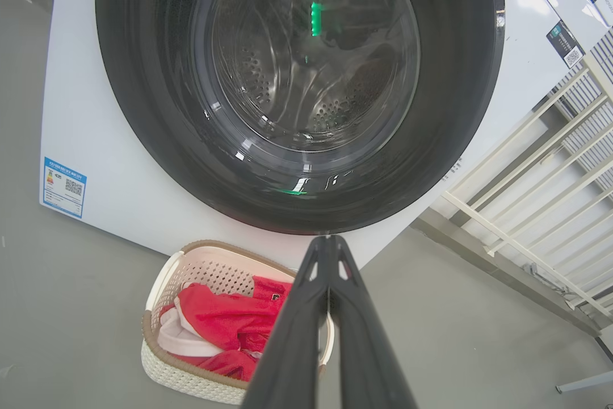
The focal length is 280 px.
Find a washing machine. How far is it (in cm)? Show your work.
Pixel: (260, 124)
Edge pixels: (42, 133), (508, 133)
Size in the image = 508 - 42 = 466 px
Actual size ≈ 74.0 cm
Depth = focal length · actual size / size in the image = 280 · 74.0 / 466 = 44.5 cm
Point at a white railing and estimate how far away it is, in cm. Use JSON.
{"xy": [588, 286], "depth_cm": 228.8}
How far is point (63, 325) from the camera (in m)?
0.414
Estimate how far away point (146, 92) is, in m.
0.353
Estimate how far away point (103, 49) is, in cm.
32.0
